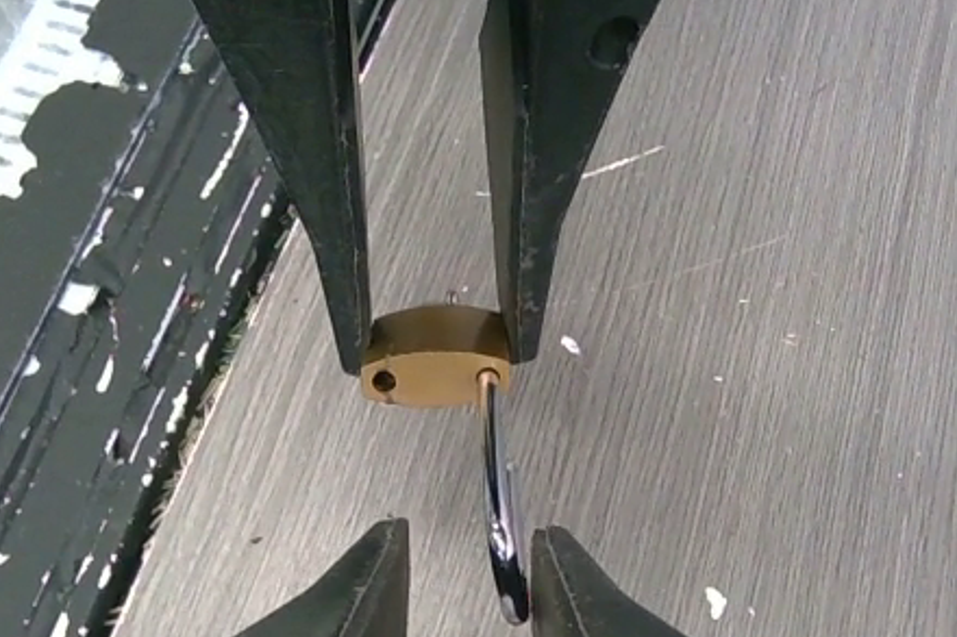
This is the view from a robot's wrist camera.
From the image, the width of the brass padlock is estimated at 29 mm.
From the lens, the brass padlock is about 170 mm away.
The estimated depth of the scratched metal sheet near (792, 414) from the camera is 317 mm.
